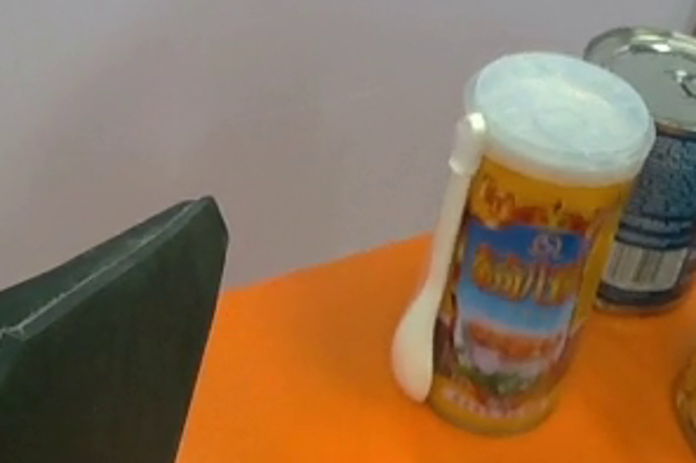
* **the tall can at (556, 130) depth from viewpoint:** 30.2 cm.
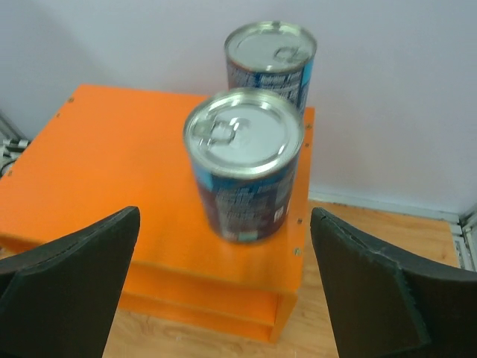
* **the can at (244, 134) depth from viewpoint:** 20.5 cm.
